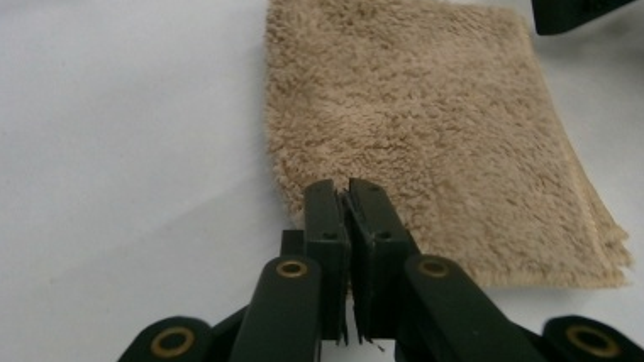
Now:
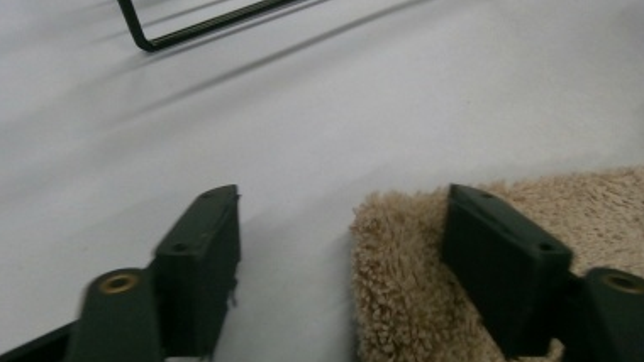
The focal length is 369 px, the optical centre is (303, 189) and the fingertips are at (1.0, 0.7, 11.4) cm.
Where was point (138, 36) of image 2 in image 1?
out of view
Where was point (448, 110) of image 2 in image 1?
out of view
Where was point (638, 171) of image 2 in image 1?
[493, 8]
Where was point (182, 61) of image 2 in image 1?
out of view
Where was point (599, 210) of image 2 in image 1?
[458, 29]
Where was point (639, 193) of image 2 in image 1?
[490, 22]
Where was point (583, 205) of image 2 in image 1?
[447, 22]
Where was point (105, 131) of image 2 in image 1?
out of view
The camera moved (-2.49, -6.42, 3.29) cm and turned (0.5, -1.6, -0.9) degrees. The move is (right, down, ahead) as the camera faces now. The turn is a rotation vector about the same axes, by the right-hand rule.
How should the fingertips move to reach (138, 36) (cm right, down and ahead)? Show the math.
Match in image 1: out of view, so can't triangulate
Depth: about 13.4 cm
Right of the camera = (x - centre x) * depth / focal length = (138 - 303) * 13.4 / 369 = -6.0 cm
Down from the camera = (y - centre y) * depth / focal length = (36 - 189) * 13.4 / 369 = -5.6 cm
Offset = (right, down, depth) - fingertips = (-6.0, -5.6, 13.4) - (1.0, 0.7, 11.4) = (-7.0, -6.3, 2.0) cm
Between the fingers? no
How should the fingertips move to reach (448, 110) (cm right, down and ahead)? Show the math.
Match in image 1: out of view, so can't triangulate
Depth: about 15.3 cm
Right of the camera = (x - centre x) * depth / focal length = (448 - 303) * 15.3 / 369 = 6.0 cm
Down from the camera = (y - centre y) * depth / focal length = (110 - 189) * 15.3 / 369 = -3.3 cm
Offset = (right, down, depth) - fingertips = (6.0, -3.3, 15.3) - (1.0, 0.7, 11.4) = (5.0, -4.0, 3.9) cm
Between the fingers? no
